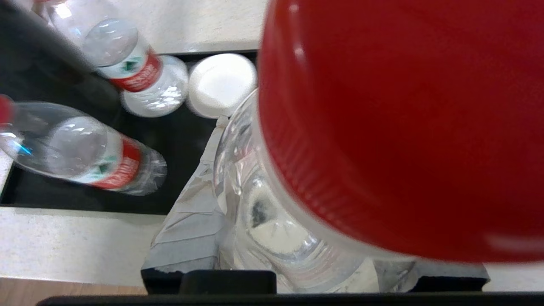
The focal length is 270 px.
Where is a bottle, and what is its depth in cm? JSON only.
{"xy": [57, 141], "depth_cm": 24.9}
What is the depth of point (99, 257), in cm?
34.3
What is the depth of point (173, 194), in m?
0.366
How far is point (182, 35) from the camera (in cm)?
45.2
